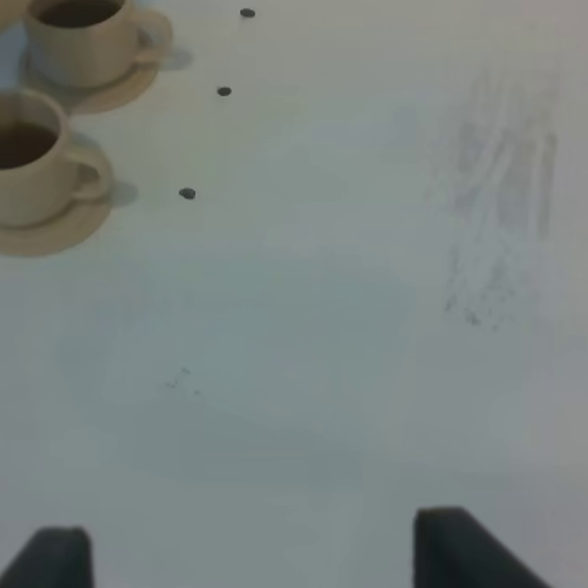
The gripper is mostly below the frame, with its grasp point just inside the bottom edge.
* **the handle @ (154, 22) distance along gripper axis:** 0.44 m.
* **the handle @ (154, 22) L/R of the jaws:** Left.
